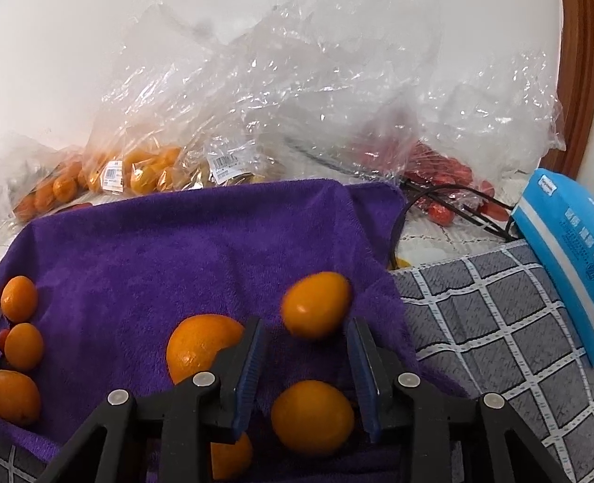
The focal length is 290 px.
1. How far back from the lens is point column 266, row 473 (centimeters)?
9 cm
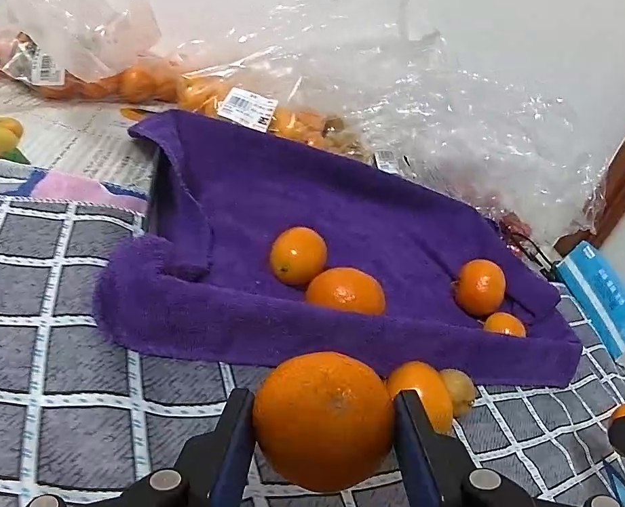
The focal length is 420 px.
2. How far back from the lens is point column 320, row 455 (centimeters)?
10 cm
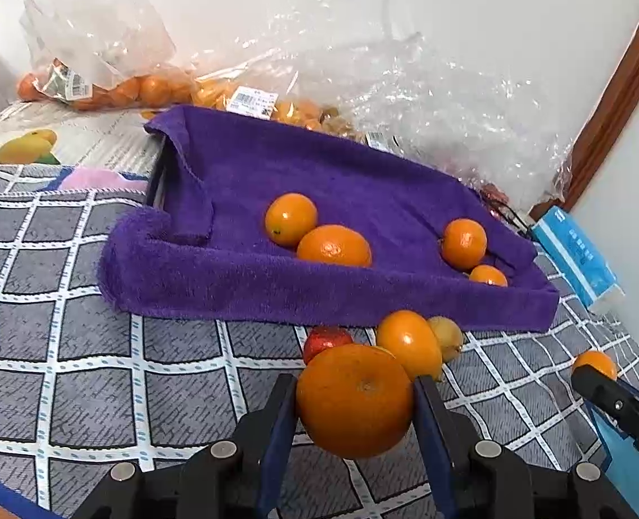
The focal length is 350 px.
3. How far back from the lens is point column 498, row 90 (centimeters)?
31 cm
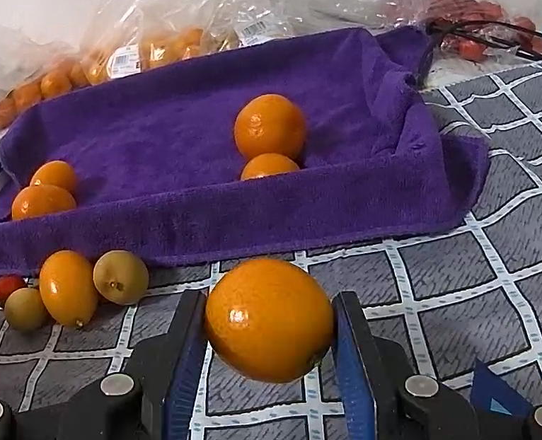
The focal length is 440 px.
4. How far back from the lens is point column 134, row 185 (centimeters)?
28 cm
